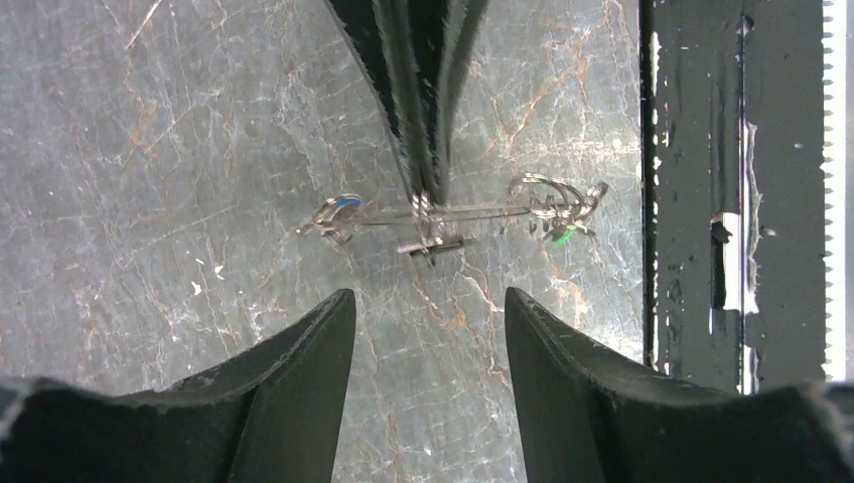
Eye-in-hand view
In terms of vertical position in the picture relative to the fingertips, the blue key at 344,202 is further up.
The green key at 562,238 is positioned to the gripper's right.
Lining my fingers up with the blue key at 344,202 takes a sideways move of 6.6 centimeters left.
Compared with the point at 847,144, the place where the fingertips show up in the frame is lower.
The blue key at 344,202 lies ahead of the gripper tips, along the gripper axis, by 16.0 centimeters.
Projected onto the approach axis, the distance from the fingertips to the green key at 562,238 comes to 12.6 centimeters.
